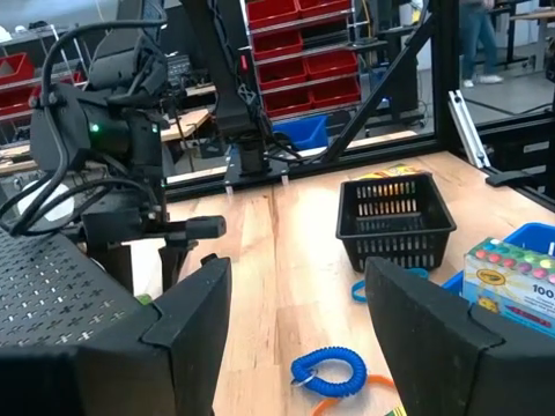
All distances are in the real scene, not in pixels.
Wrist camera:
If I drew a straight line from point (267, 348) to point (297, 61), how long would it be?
approximately 4.316 metres
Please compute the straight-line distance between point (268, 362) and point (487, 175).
approximately 0.457 metres
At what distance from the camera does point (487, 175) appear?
approximately 0.578 metres
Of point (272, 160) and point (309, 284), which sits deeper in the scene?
point (272, 160)
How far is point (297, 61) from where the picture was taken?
approximately 4.255 metres
